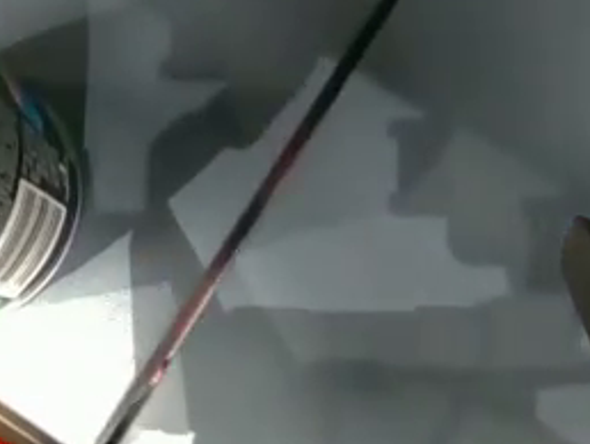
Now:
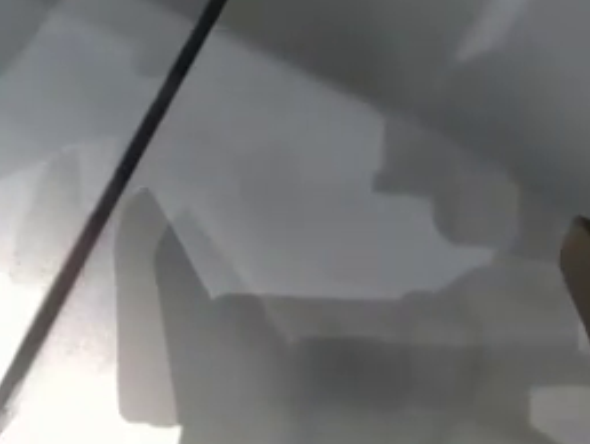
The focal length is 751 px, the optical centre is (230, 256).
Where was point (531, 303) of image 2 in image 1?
out of view
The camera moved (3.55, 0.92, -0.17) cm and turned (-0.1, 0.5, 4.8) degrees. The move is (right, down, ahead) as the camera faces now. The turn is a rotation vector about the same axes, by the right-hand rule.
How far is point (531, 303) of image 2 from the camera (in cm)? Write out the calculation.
In image 1: out of view, so can't triangulate
Depth: about 18.8 cm
